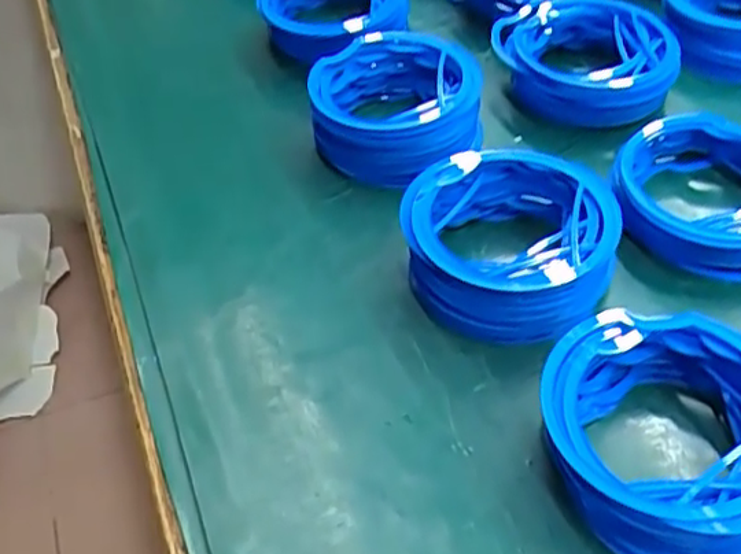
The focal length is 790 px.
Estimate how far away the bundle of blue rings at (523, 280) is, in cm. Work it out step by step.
Opposite edges: (400, 227), (622, 227)
Actual size ≈ 11.0 cm
Apparent size = 622 − 400 = 222 px
Depth = focal length × actual size ÷ apparent size = 790 × 11.0 ÷ 222 = 39.1 cm
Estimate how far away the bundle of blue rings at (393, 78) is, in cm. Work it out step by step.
Opposite edges: (310, 109), (480, 109)
Actual size ≈ 10.1 cm
Apparent size = 480 − 310 = 170 px
Depth = focal length × actual size ÷ apparent size = 790 × 10.1 ÷ 170 = 46.9 cm
